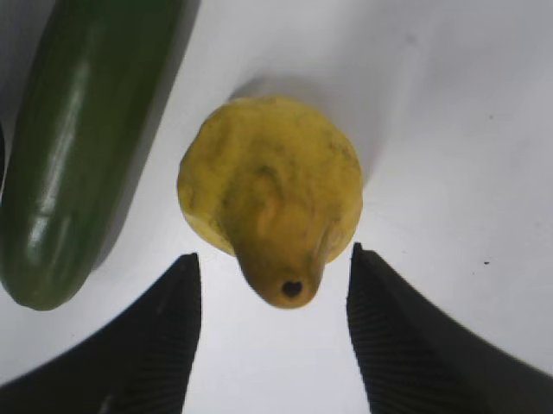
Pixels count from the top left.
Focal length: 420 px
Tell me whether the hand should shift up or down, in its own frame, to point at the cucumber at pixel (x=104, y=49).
Move up.
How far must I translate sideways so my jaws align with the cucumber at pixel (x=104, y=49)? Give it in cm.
From here, 6.3 cm to the left.
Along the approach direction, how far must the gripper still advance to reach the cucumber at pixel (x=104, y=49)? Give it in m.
About 0.074 m, forward only.
